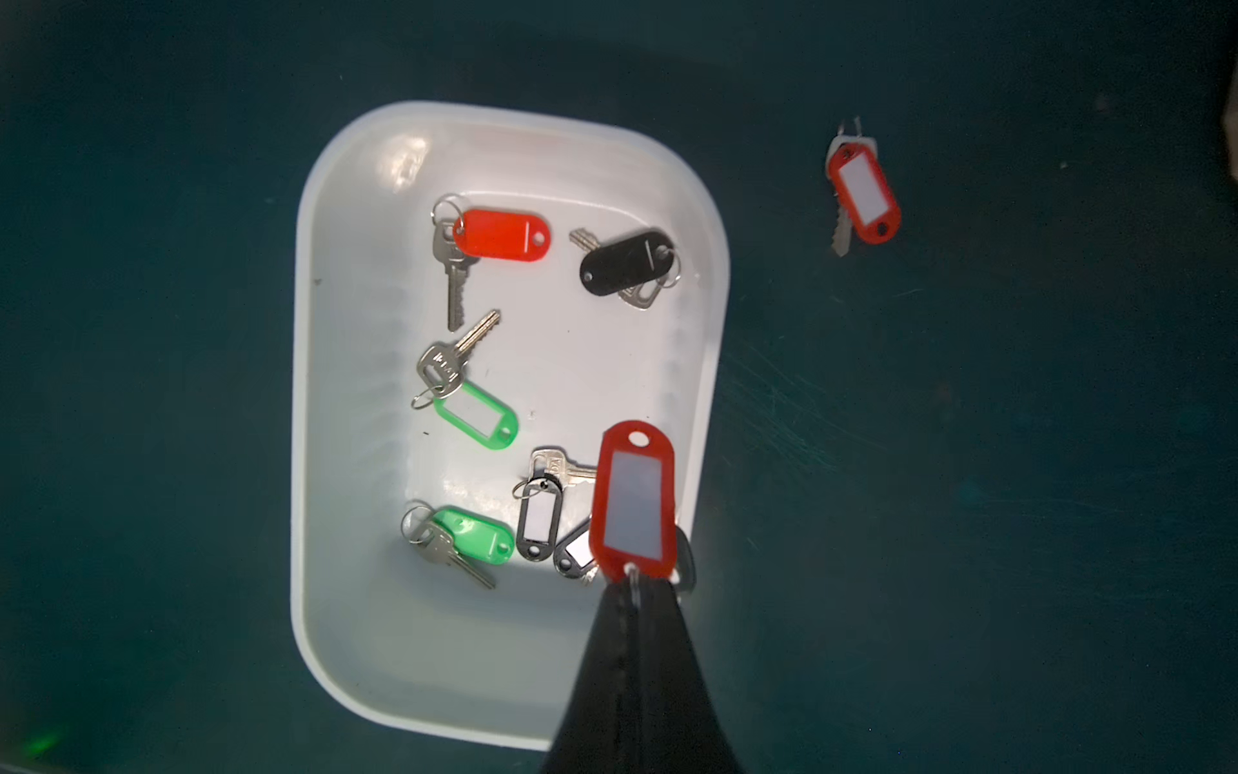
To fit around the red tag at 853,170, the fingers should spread 2.3cm.
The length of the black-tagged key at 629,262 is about 4.8cm.
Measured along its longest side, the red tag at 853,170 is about 4.9cm.
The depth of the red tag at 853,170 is 21.0cm.
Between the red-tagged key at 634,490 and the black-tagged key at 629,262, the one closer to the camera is the red-tagged key.
